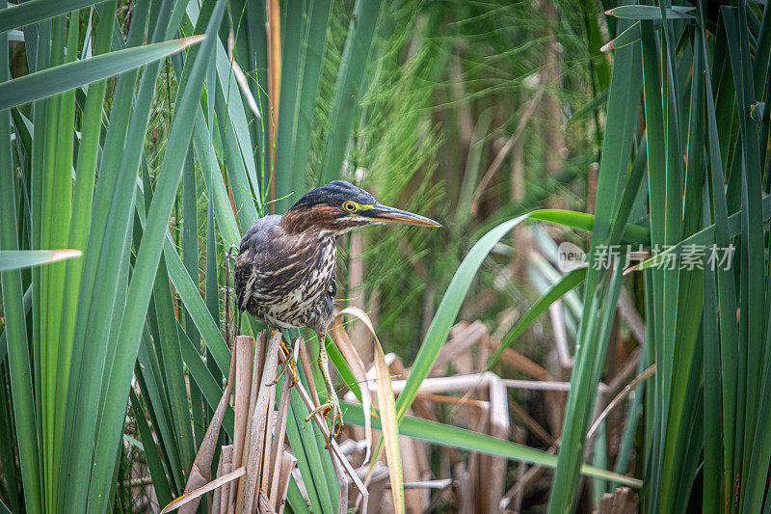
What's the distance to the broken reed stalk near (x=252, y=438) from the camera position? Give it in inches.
roughly 25.7 in
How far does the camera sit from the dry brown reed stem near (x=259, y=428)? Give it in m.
roughly 0.652 m
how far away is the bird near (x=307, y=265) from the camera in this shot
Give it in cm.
roughly 72.1 cm
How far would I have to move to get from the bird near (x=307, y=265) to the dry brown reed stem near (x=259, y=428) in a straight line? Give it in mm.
roughly 142 mm
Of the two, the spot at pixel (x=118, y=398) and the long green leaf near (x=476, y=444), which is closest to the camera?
the spot at pixel (x=118, y=398)
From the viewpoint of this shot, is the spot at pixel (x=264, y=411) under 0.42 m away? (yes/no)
no
